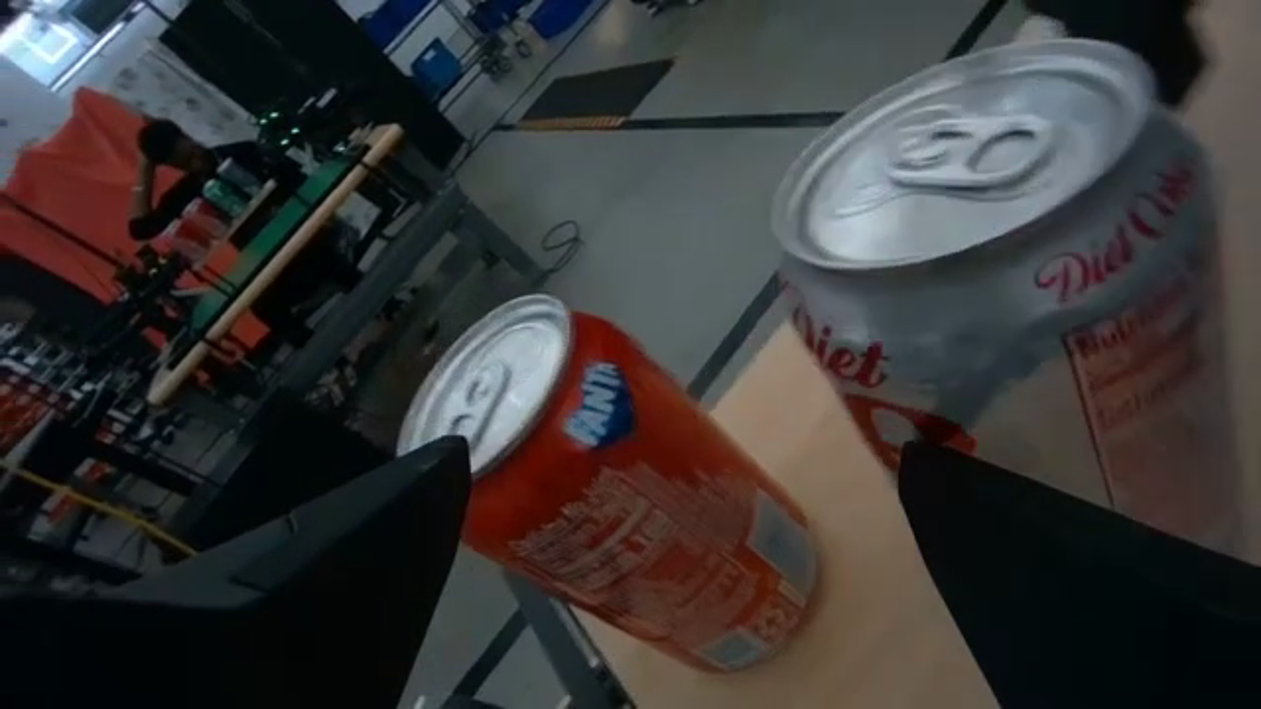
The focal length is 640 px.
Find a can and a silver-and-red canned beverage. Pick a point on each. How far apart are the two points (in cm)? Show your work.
Can: pixel (627, 511), depth ~ 14.1 cm
Silver-and-red canned beverage: pixel (995, 225), depth ~ 8.5 cm
Gap across the image ~ 7.2 cm
Depth gap = 14.1 - 8.5 = 5.6 cm
Total distance = sqrt(gap across the image**2 + depth gap**2) = sqrt(7.2**2 + 5.6**2) = 9.1 cm
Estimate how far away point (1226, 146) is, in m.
0.201
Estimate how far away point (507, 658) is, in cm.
153.3
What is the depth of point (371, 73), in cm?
345.6
